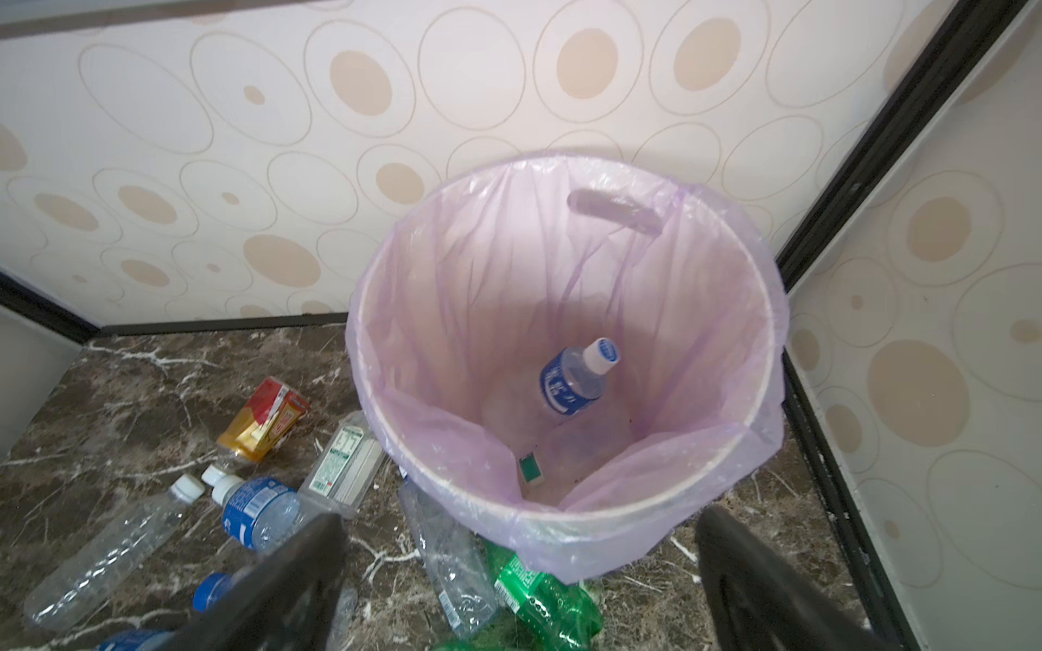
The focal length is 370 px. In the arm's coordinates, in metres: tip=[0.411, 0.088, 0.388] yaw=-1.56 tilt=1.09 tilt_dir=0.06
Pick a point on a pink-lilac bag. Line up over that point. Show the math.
Pink-lilac bag: at (551, 251)
Where the gripper would land: (536, 563)
Error right in the picture ≈ 0.022 m
Error up in the picture ≈ 0.265 m
Picture right, in the arm's axes = (cos(yaw), sin(yaw)) = (cos(-1.56), sin(-1.56)) = (0.011, -1.000)
Picture up, in the arm's axes = (-sin(yaw), cos(yaw)) = (1.000, 0.011)
Move = error right × picture right + error up × picture up = 0.022 × (0.011, -1.000) + 0.265 × (1.000, 0.011) = (0.265, -0.019) m
New position = tip + move = (0.411, 0.088) + (0.265, -0.019) = (0.676, 0.069) m
Length of the move = √(0.265² + (-0.019)²) = 0.266 m
Lined up already (within 0.02 m)? 0.266 ≥ 0.02, so no
